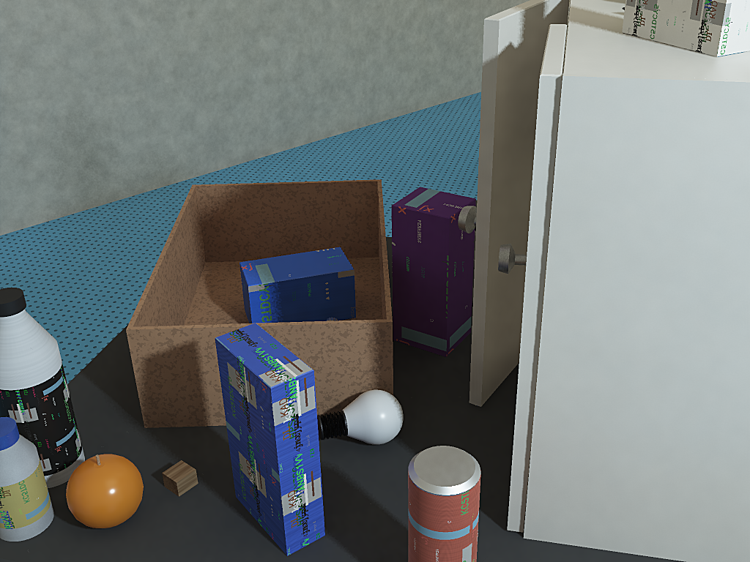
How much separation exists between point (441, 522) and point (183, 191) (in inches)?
128.97

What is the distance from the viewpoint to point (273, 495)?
0.696m

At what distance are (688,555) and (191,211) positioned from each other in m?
0.729

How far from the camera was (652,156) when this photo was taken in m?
0.547

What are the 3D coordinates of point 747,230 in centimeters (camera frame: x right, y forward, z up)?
(24.8, 55.7, 3.3)

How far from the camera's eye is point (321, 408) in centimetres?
86.7

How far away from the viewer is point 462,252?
0.944m

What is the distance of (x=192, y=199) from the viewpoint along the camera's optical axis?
1.122 m

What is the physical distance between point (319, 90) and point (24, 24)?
4.818 ft

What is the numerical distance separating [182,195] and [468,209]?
3.007 metres

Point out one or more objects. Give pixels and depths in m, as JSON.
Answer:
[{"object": "bottle", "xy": [36, 389], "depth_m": 0.748}, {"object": "block", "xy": [180, 478], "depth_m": 0.779}]

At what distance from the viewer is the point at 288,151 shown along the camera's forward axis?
4.140 meters

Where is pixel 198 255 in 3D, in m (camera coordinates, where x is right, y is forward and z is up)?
(-0.243, 1.155, 0.035)

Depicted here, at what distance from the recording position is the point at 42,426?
2.511 ft

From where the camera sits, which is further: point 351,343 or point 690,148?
point 351,343

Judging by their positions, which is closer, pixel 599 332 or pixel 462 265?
pixel 599 332

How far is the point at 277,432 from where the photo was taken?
0.653 metres

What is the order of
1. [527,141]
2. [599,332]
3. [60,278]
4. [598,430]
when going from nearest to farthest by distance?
[599,332] < [598,430] < [527,141] < [60,278]
